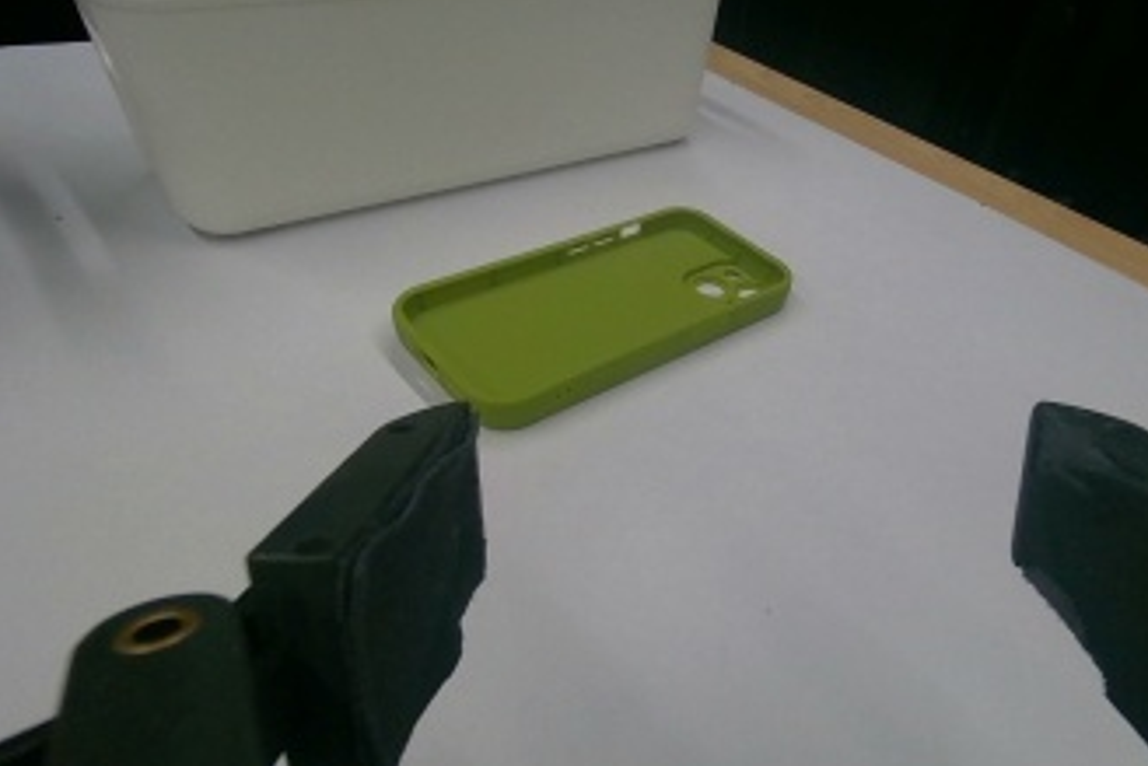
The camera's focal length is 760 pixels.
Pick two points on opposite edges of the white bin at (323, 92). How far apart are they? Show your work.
Real size ≈ 26.0 cm
Opposite edges: (124, 106), (694, 106)
Size in pixels = 694 - 124 = 570 px
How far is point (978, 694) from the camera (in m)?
0.200
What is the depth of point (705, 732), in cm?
18.3
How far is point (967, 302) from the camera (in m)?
0.345
